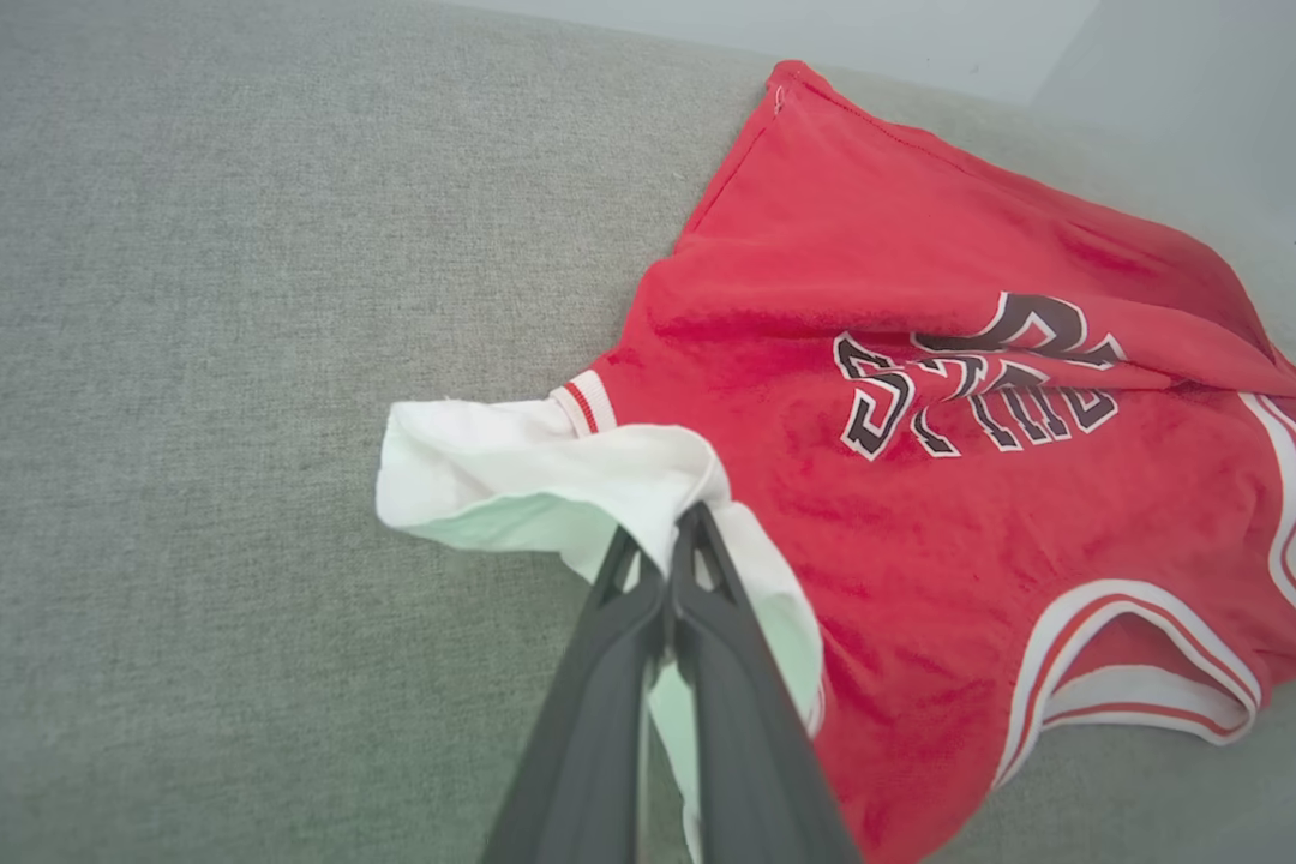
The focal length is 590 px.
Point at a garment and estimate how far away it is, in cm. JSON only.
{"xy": [964, 361], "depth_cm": 23.9}
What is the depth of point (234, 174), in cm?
22.5
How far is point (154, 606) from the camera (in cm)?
15.0
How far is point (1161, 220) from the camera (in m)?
0.36
